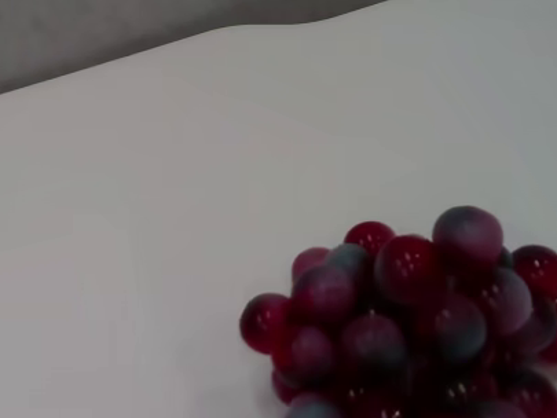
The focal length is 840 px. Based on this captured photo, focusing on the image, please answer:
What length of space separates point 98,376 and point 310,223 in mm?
100

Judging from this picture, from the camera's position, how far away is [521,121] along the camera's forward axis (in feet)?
1.17

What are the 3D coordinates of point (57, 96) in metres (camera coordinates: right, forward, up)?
(-0.114, 0.430, 0.058)

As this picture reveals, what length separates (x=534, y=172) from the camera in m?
0.33

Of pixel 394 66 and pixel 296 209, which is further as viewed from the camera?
pixel 394 66

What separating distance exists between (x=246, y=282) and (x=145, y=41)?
0.652 feet

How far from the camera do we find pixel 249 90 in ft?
1.33

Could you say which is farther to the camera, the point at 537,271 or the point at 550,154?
the point at 550,154

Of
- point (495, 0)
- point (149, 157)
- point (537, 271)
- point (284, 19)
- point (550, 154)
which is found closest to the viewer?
point (537, 271)

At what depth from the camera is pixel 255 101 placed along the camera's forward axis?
39.9cm

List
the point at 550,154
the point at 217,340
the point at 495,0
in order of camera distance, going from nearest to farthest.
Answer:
the point at 217,340 → the point at 550,154 → the point at 495,0

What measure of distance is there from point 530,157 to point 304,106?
0.343ft

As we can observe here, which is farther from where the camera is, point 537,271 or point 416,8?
point 416,8

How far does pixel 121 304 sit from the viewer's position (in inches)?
12.58

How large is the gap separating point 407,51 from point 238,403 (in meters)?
0.20

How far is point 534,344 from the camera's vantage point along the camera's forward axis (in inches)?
10.07

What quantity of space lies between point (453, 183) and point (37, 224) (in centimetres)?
17.7

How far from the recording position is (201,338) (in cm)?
30.1

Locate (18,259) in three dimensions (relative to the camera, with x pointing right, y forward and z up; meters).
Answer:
(-0.109, 0.348, -0.021)

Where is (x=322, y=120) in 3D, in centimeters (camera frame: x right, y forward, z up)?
(2.0, 37.9, 4.0)

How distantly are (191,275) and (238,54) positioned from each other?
15.0cm

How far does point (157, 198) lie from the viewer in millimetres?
360

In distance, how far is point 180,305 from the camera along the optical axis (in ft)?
1.03
